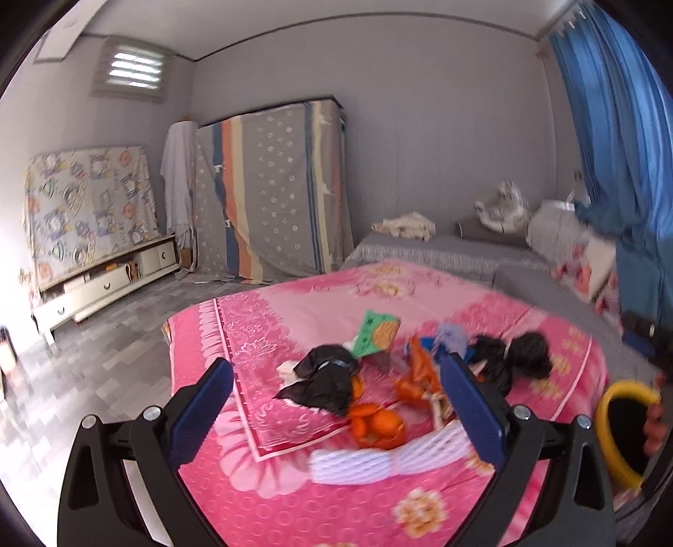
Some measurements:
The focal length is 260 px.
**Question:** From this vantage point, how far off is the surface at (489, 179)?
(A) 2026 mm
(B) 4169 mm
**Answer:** (A)

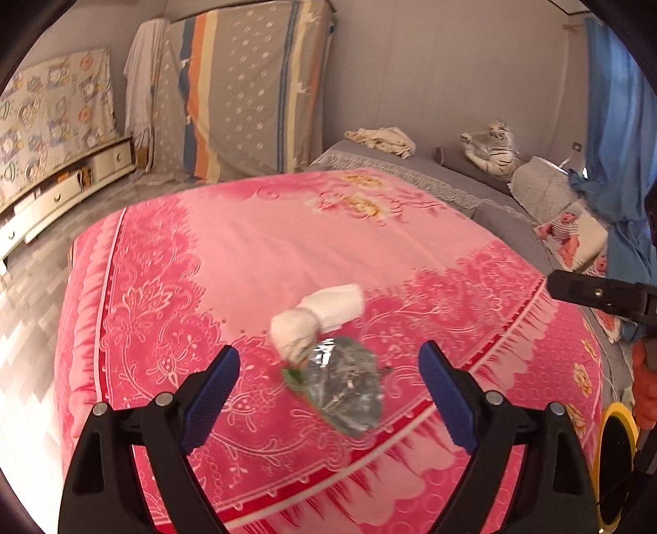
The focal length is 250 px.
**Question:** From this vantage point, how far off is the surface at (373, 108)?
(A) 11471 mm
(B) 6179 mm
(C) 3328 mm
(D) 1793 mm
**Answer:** (D)

